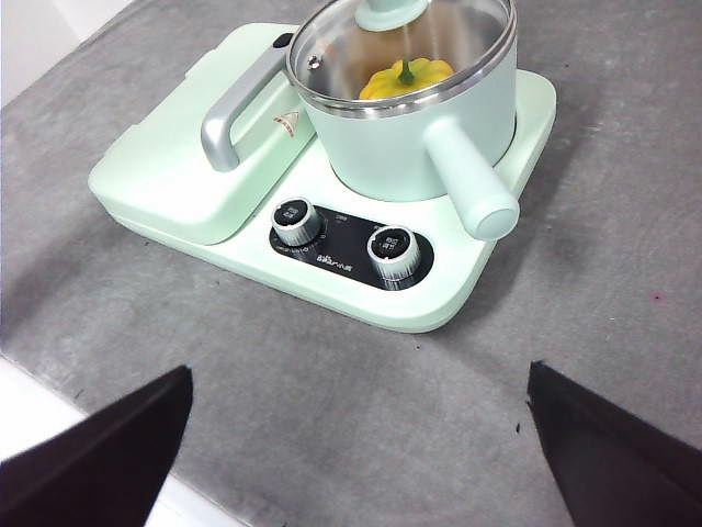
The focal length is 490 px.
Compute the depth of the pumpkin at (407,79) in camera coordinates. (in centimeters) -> Around 36.6 cm
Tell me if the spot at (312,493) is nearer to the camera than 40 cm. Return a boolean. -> True
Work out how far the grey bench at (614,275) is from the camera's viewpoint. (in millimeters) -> Around 351 mm
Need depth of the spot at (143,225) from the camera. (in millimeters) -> Around 427 mm
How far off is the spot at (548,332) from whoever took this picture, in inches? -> Around 13.4 in
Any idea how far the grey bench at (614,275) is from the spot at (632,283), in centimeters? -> Around 1.2 cm
